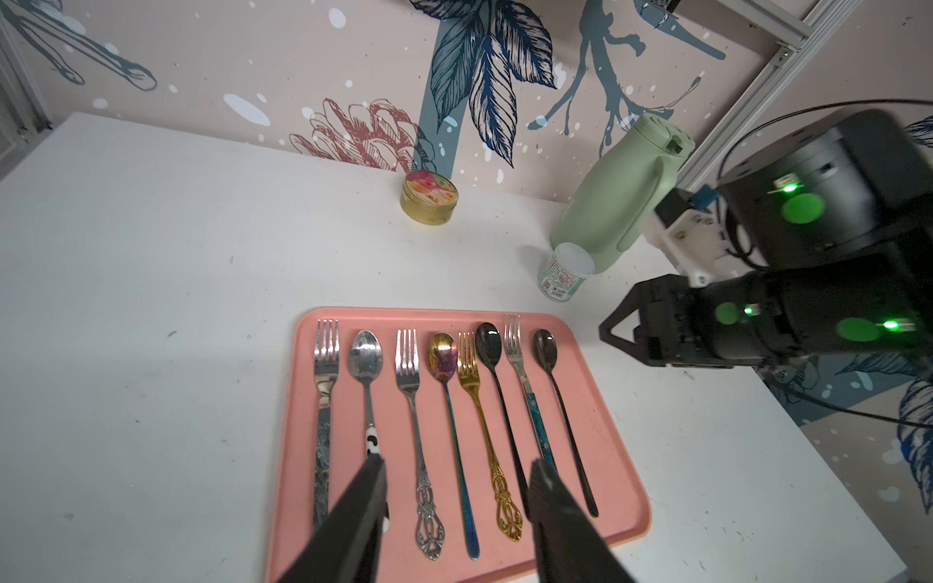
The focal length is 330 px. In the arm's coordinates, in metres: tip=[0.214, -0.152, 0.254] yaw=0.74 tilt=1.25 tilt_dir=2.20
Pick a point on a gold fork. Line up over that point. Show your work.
Gold fork: pixel (507, 511)
Where the gripper would land: (360, 566)
Error right in the picture ≈ 0.133 m
Error up in the picture ≈ 0.044 m
Picture right, in the arm's axes = (cos(yaw), sin(yaw)) = (cos(0.74), sin(0.74)) = (0.738, 0.674)
Picture up, in the arm's axes = (-sin(yaw), cos(yaw)) = (-0.674, 0.738)
Move = error right × picture right + error up × picture up = 0.133 × (0.738, 0.674) + 0.044 × (-0.674, 0.738) = (0.068, 0.122) m
Target = tip + move = (0.214, -0.152) + (0.068, 0.122) = (0.282, -0.030) m
Length of the move = √(0.068² + 0.122²) = 0.140 m
Already lined up (within 0.02 m)? 0.140 ≥ 0.02, so no
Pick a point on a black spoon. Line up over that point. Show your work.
Black spoon: pixel (487, 334)
Where the gripper would land: (360, 566)
Error right in the picture ≈ 0.114 m
Error up in the picture ≈ 0.222 m
Picture right, in the arm's axes = (cos(yaw), sin(yaw)) = (cos(0.74), sin(0.74)) = (0.738, 0.674)
Picture up, in the arm's axes = (-sin(yaw), cos(yaw)) = (-0.674, 0.738)
Move = error right × picture right + error up × picture up = 0.114 × (0.738, 0.674) + 0.222 × (-0.674, 0.738) = (-0.065, 0.241) m
Target = tip + move = (0.214, -0.152) + (-0.065, 0.241) = (0.149, 0.089) m
Length of the move = √((-0.065)² + 0.241²) = 0.250 m
Already lined up (within 0.02 m)? 0.250 ≥ 0.02, so no
